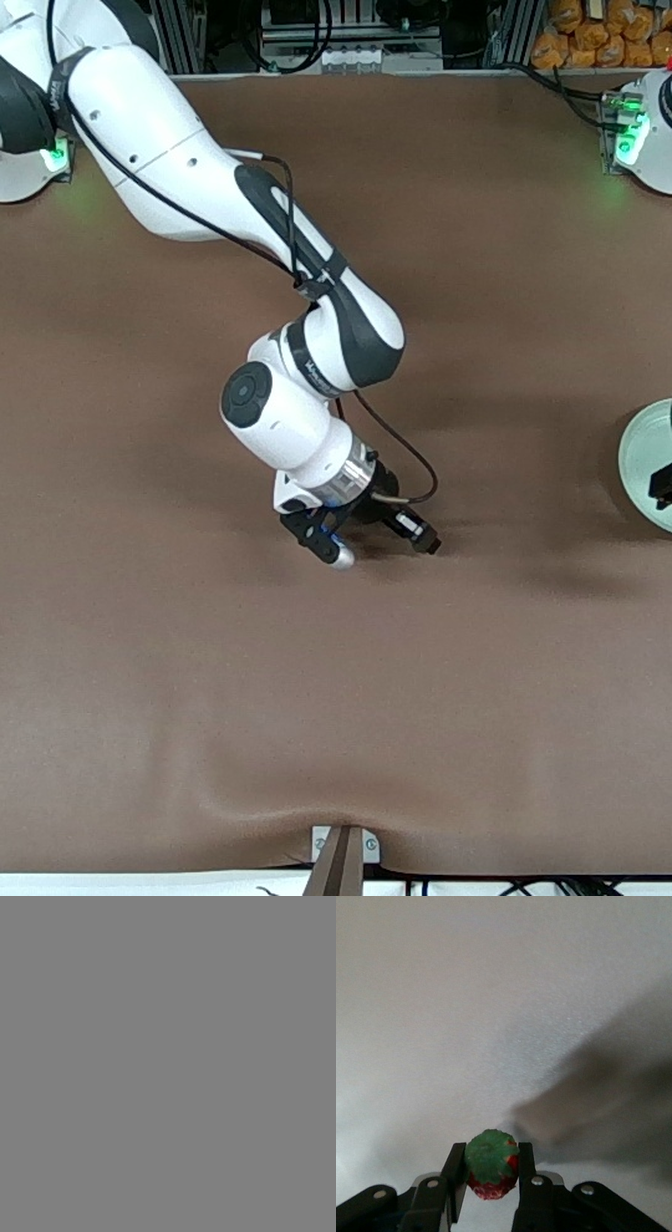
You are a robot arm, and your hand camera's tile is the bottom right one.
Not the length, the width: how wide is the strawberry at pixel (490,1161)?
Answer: Roughly 2.5 centimetres
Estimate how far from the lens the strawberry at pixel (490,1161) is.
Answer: Roughly 13.0 centimetres
